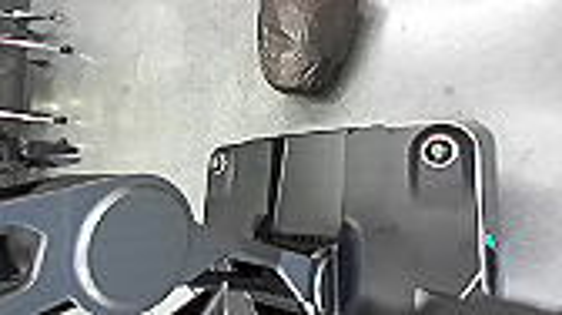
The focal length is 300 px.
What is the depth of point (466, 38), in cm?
74.0
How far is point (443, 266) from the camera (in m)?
0.482
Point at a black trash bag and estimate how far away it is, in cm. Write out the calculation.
Position in the image: (306, 25)
Edges: (259, 46), (349, 46)
Apparent span = 349 - 259 = 90 px
Actual span ≈ 24.9 cm
Depth = focal length * actual span / apparent span = 300 * 24.9 / 90 = 83.0 cm
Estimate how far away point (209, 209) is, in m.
0.827
